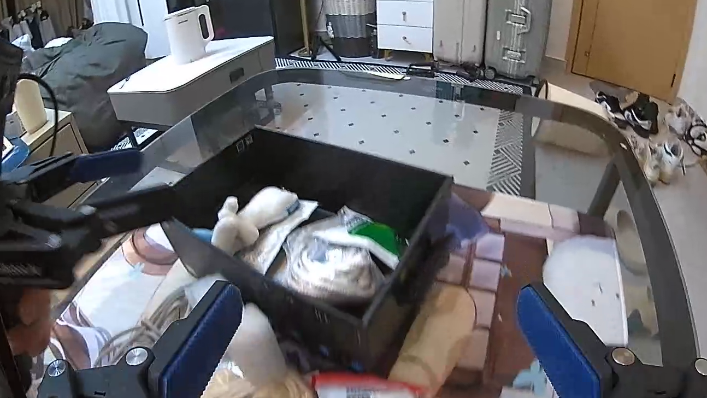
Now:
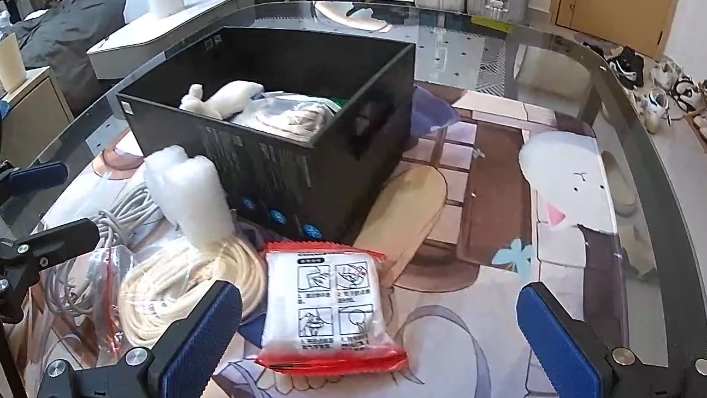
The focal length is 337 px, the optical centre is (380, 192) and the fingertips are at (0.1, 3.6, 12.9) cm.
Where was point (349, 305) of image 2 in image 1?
out of view
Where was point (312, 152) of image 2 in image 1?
[366, 328]
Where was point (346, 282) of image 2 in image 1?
out of view
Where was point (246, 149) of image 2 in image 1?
[297, 306]
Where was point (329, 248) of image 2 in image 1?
[372, 382]
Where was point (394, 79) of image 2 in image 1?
[434, 221]
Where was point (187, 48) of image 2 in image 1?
[219, 151]
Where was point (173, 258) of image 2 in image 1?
[225, 384]
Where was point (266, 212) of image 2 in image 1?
[312, 343]
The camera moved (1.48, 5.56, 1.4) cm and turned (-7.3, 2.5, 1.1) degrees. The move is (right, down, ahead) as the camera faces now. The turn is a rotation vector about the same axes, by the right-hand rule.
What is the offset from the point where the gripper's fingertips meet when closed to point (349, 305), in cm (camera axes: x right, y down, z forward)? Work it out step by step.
Match in image 1: out of view, so can't triangulate
Depth by eye ≈ 13.2 cm
Right of the camera ≈ -1.3 cm
Down from the camera ≈ 4.6 cm
Offset = (right, down, depth) - fingertips = (-1.3, 4.6, 13.2) - (0.1, 3.6, 12.9) = (-1.4, 1.0, 0.3) cm
Is that point where the fingertips would close? yes
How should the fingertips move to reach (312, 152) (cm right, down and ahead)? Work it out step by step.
Match in image 1: (366, 328)
Lens distortion: small
With the camera's turn undone = (366, 328) rotated by (7.3, -2.5, -1.1) degrees = (354, 281)
Parallax in y = 281 - 152 = 129 px
Pixels from centre = 281 - 192 = 89 px
Depth = (focal length × move down - pixels from centre × move ahead) / parallax = (337 × 5.56 - 89 × 1.4) / 129 = (1873.72 - 124.6) / 129 = 1749.12 / 129 = 13.6 cm
Right of the camera = (x - centre x) × depth / focal length = (312 - 380) × 13.6 / 337 = -2.7 cm
Down from the camera = (y - centre y) × depth / focal length = (152 - 192) × 13.6 / 337 = -1.6 cm
Offset = (right, down, depth) - fingertips = (-2.7, -1.6, 13.6) - (0.1, 3.6, 12.9) = (-2.8, -5.2, 0.7) cm
Is that point where the fingertips would close? no
